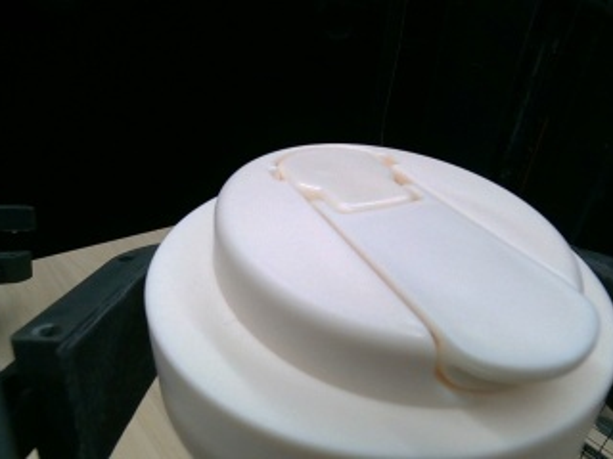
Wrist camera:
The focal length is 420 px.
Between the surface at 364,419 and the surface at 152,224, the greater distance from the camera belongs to the surface at 152,224.
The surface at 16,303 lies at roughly 44 cm from the camera.
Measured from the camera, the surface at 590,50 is 139 cm away.
